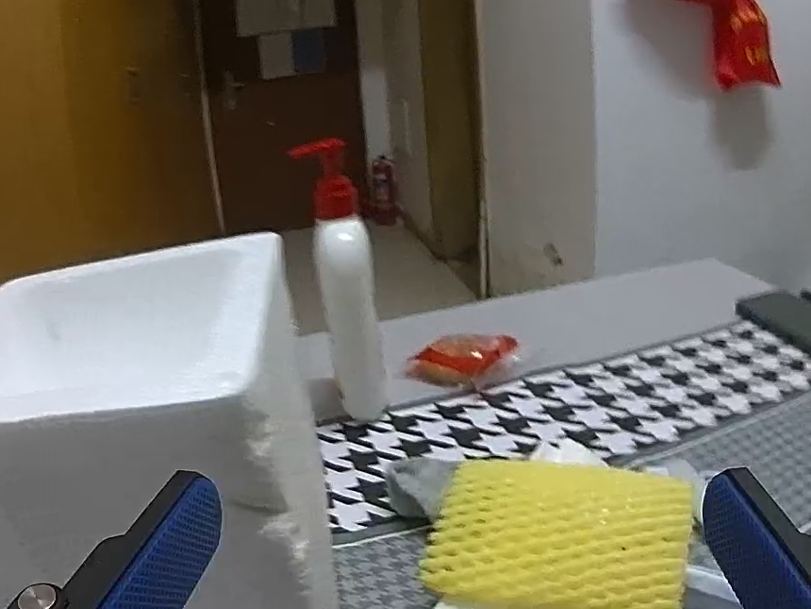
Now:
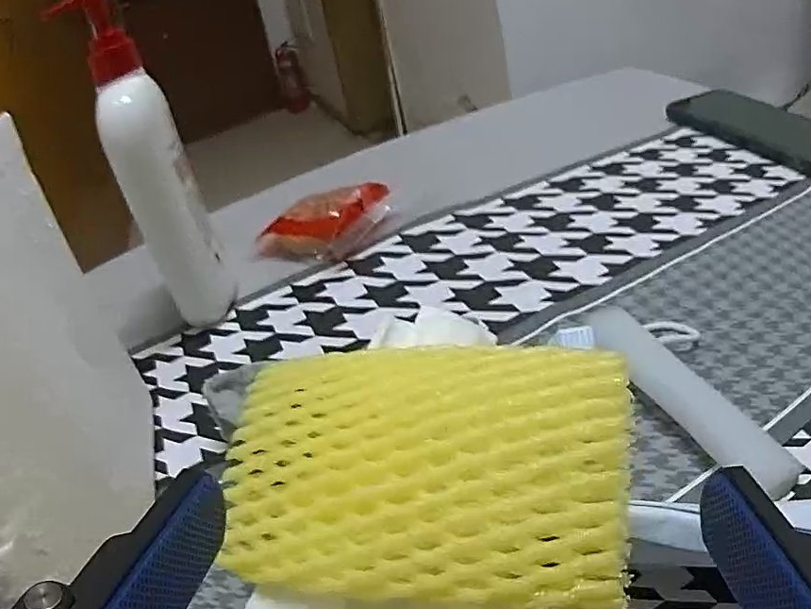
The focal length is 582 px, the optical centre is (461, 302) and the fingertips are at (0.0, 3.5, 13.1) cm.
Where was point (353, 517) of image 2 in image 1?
[527, 555]
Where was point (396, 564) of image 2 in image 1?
[553, 583]
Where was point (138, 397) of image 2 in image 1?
[321, 465]
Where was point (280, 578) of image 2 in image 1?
[470, 589]
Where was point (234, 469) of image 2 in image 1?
[442, 521]
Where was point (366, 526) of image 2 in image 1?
[536, 561]
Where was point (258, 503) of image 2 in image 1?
[459, 543]
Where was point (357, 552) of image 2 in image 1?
[528, 575]
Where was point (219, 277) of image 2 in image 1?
[384, 387]
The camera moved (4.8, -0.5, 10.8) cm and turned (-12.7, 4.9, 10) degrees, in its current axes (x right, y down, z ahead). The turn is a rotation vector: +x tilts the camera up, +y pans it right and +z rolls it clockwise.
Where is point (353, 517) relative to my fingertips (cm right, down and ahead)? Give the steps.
Match in image 1: (527, 555)
Lens distortion: too large to triangulate
Estimated depth ≈ 13.6 cm
Right of the camera ≈ -2.7 cm
Down from the camera ≈ 5.3 cm
Offset = (right, down, depth) − fingertips = (-2.7, 5.3, 13.6) − (0.0, 3.5, 13.1) = (-2.7, 1.8, 0.5) cm
Between the fingers? no
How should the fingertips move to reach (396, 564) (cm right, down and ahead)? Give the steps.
Match in image 1: (553, 583)
Lens distortion: too large to triangulate
Estimated depth ≈ 12.6 cm
Right of the camera ≈ -1.5 cm
Down from the camera ≈ 6.1 cm
Offset = (right, down, depth) − fingertips = (-1.5, 6.1, 12.6) − (0.0, 3.5, 13.1) = (-1.5, 2.6, -0.5) cm
Between the fingers? no
